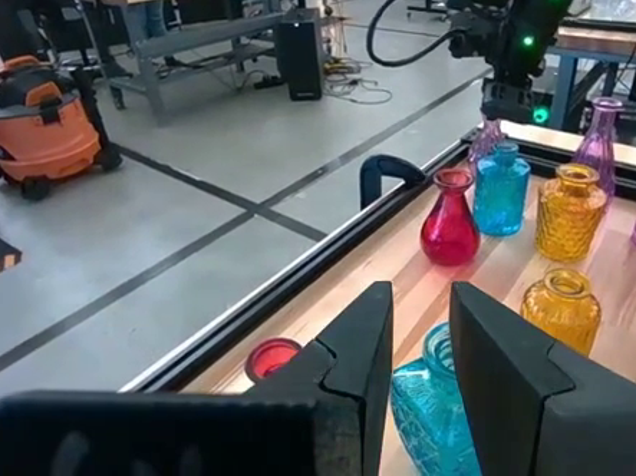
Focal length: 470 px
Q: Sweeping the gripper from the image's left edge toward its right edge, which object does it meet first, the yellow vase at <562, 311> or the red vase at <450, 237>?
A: the red vase
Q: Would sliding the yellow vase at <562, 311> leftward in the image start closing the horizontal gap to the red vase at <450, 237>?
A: yes
